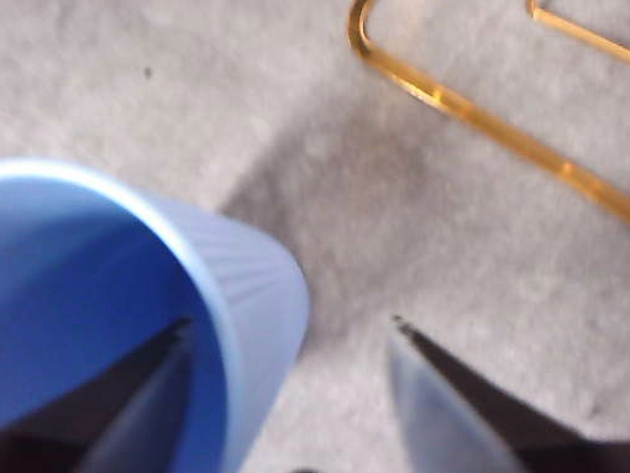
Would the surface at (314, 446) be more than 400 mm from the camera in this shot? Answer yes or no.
no
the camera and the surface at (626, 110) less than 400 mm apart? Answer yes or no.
yes
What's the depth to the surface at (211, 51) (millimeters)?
201
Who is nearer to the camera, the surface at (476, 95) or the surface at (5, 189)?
surface at (5, 189)
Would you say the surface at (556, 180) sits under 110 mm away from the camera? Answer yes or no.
no
